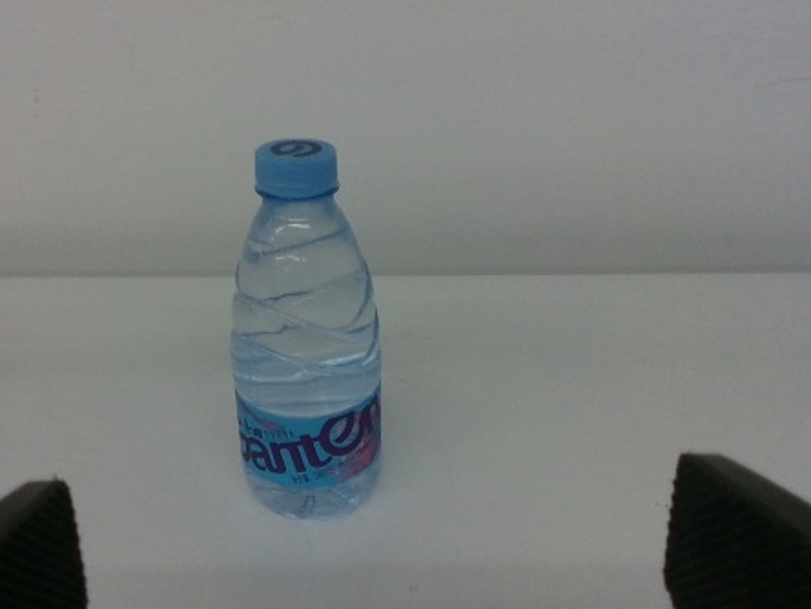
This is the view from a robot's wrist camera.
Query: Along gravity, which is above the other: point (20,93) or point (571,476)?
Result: point (20,93)
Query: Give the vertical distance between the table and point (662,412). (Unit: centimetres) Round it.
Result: approx. 0 cm
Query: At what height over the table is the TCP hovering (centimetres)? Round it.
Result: approx. 17 cm
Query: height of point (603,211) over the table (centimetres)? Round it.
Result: approx. 3 cm
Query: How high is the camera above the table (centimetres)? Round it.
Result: approx. 26 cm
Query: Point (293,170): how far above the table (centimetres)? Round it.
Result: approx. 16 cm
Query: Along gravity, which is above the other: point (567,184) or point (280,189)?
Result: point (280,189)
